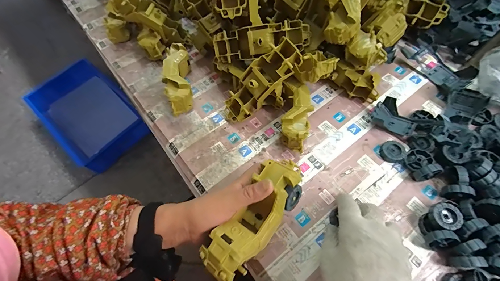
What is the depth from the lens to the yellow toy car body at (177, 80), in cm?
48.9
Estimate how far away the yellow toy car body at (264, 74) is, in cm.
42.5
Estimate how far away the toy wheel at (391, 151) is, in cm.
40.5
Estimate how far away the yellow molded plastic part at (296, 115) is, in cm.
42.6
